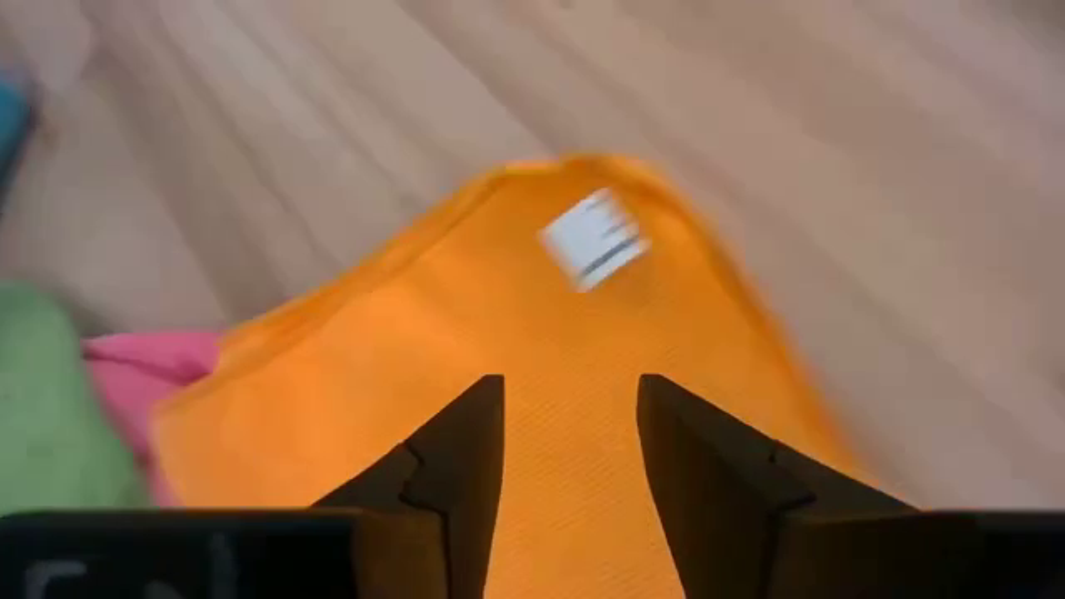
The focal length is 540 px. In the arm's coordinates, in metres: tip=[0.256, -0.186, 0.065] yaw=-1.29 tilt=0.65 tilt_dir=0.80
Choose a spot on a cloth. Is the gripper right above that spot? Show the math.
Cloth: pixel (460, 306)
Going straight down, the gripper lands at: (629, 399)
Offset right in the picture ~ -0.054 m
Offset up in the picture ~ 0.030 m
Picture right, in the arm's axes = (cos(yaw), sin(yaw)) = (cos(-1.29), sin(-1.29)) = (0.277, -0.961)
Picture up, in the arm's axes = (-sin(yaw), cos(yaw)) = (0.961, 0.277)
Move = offset right * picture right + offset up * picture up = -0.054 * (0.277, -0.961) + 0.030 * (0.961, 0.277) = (0.014, 0.060) m
Target = tip + move = (0.256, -0.186) + (0.014, 0.060) = (0.270, -0.126) m
Length of the move = sqrt(0.014**2 + 0.060**2) = 0.062 m
Lined up (within 0.02 m)? 0.062 >= 0.02, so no
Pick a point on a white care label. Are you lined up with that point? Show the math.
White care label: pixel (593, 240)
Going straight down, the gripper lands at: (629, 399)
Offset right in the picture ~ -0.003 m
Offset up in the picture ~ 0.040 m
Picture right, in the arm's axes = (cos(yaw), sin(yaw)) = (cos(-1.29), sin(-1.29)) = (0.277, -0.961)
Picture up, in the arm's axes = (-sin(yaw), cos(yaw)) = (0.961, 0.277)
Move = offset right * picture right + offset up * picture up = -0.003 * (0.277, -0.961) + 0.040 * (0.961, 0.277) = (0.038, 0.014) m
Target = tip + move = (0.256, -0.186) + (0.038, 0.014) = (0.294, -0.172) m
Length of the move = sqrt(0.038**2 + 0.014**2) = 0.040 m
Lined up (within 0.02 m)? 0.040 >= 0.02, so no
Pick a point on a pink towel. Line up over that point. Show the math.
Pink towel: pixel (145, 365)
Going straight down, the gripper lands at: (629, 399)
Offset right in the picture ~ -0.184 m
Offset up in the picture ~ 0.012 m
Picture right, in the arm's axes = (cos(yaw), sin(yaw)) = (cos(-1.29), sin(-1.29)) = (0.277, -0.961)
Picture up, in the arm's axes = (-sin(yaw), cos(yaw)) = (0.961, 0.277)
Move = offset right * picture right + offset up * picture up = -0.184 * (0.277, -0.961) + 0.012 * (0.961, 0.277) = (-0.039, 0.180) m
Target = tip + move = (0.256, -0.186) + (-0.039, 0.180) = (0.217, -0.006) m
Length of the move = sqrt((-0.039)**2 + 0.180**2) = 0.184 m
Lined up already (within 0.02 m)? 0.184 >= 0.02, so no
